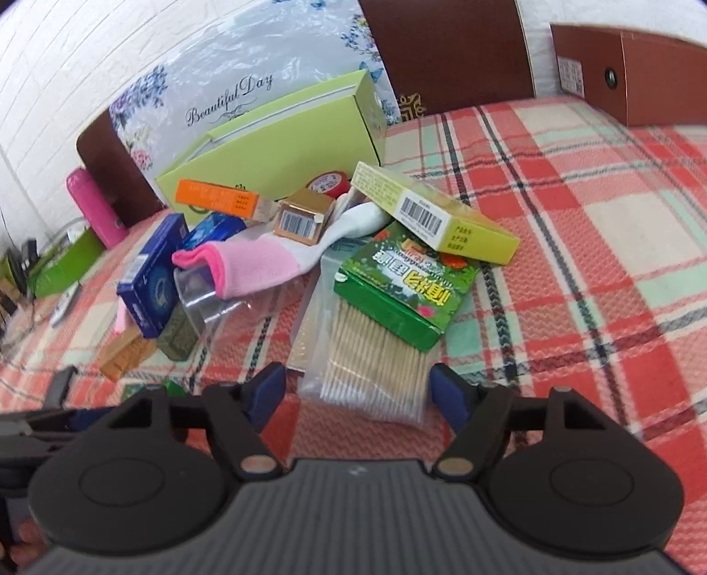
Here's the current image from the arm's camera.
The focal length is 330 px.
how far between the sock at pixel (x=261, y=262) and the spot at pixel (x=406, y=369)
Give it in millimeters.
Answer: 110 mm
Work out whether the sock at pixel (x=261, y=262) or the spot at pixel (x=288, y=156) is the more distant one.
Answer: The spot at pixel (x=288, y=156)
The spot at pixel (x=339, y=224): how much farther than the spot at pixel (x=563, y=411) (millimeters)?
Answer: 142 mm
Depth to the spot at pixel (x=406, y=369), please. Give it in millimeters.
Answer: 151 mm
